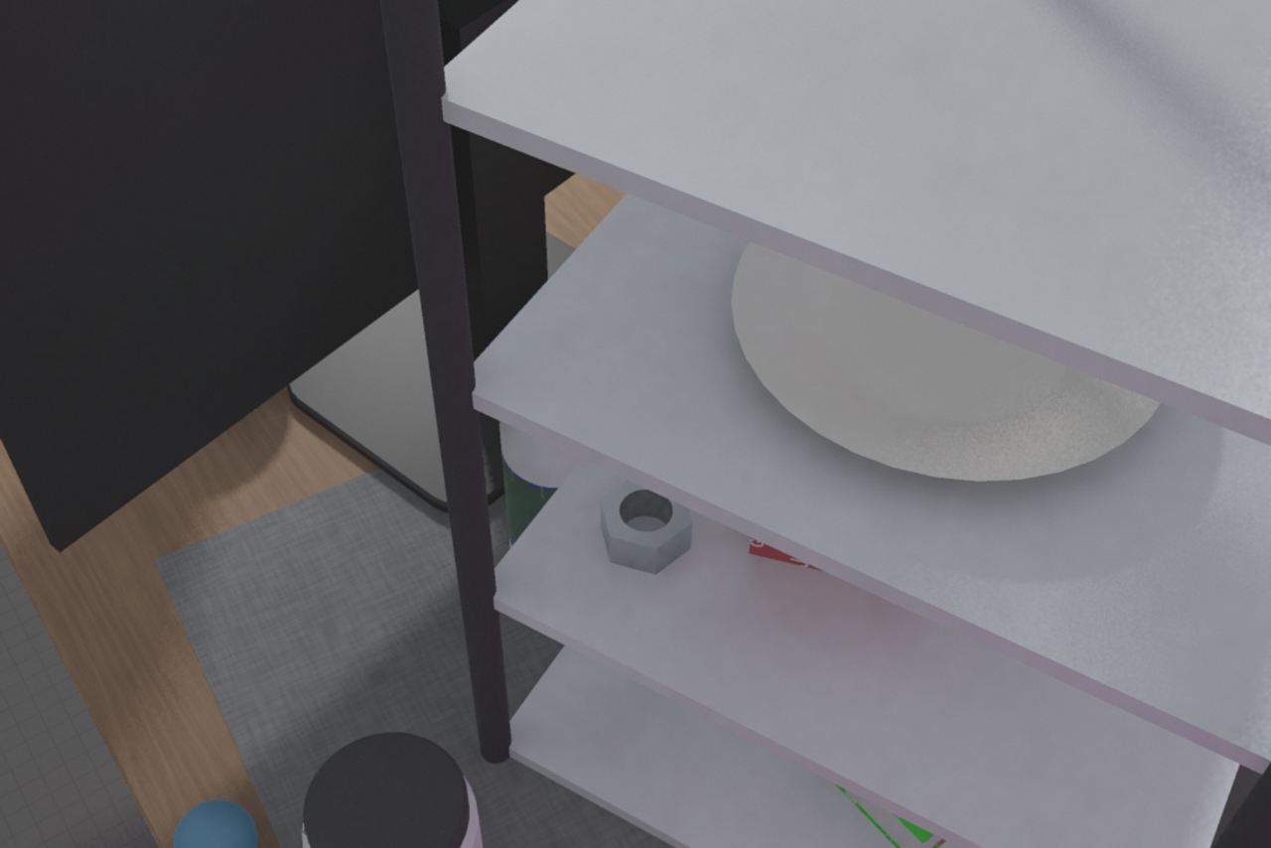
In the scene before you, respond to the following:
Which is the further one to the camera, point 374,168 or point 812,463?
point 374,168

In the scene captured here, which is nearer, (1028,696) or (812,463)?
(812,463)

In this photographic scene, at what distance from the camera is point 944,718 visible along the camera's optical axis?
2.115 ft

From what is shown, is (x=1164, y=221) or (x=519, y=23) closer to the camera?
(x=1164, y=221)

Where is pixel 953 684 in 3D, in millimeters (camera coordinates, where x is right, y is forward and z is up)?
(138, 656, -113)

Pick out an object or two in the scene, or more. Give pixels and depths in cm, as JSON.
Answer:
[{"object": "nut", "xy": [640, 543], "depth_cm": 67.8}]

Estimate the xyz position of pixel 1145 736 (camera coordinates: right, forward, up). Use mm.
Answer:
(216, 640, -133)

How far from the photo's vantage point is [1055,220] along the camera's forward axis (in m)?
0.439

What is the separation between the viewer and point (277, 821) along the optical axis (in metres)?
0.768

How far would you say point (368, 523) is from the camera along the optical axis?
0.893 metres

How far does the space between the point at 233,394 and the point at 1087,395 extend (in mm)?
442

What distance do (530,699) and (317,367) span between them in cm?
28.1

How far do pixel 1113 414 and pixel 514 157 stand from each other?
1.300ft

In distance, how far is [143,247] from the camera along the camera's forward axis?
2.258ft

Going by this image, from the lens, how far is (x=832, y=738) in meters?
0.638

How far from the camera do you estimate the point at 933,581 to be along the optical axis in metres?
0.523

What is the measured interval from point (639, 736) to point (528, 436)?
0.168 m

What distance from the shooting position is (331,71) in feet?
2.383
